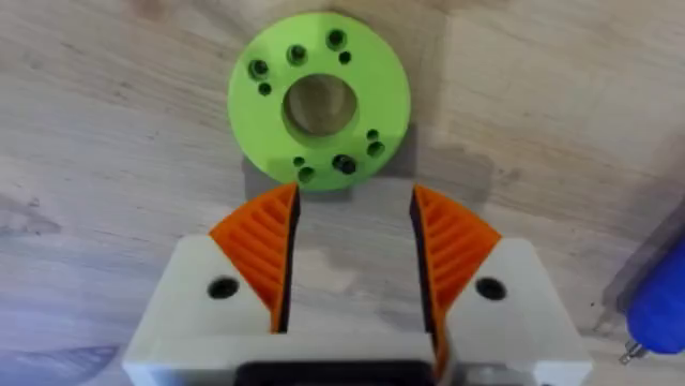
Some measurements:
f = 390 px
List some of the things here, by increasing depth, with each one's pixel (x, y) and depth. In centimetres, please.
1. green ring disc: [293, 48], 18.6 cm
2. blue screwdriver: [656, 311], 26.2 cm

